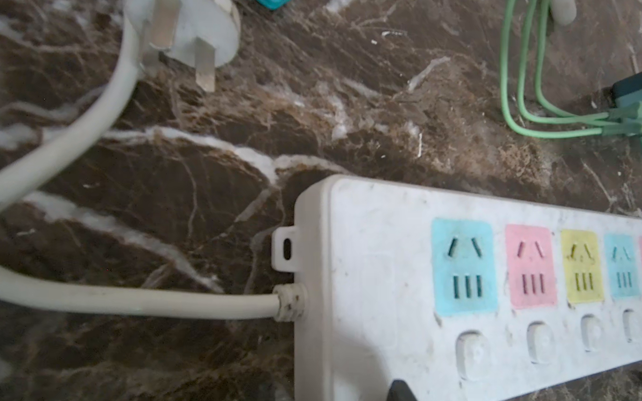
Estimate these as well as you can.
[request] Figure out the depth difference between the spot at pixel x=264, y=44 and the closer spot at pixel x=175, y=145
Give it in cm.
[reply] 2.3 cm.
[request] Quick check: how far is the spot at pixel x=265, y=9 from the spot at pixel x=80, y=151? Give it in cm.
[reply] 8.9 cm.
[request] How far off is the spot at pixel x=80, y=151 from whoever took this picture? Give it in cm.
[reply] 9.4 cm.
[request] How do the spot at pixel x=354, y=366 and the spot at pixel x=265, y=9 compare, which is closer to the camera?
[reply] The spot at pixel x=354, y=366.
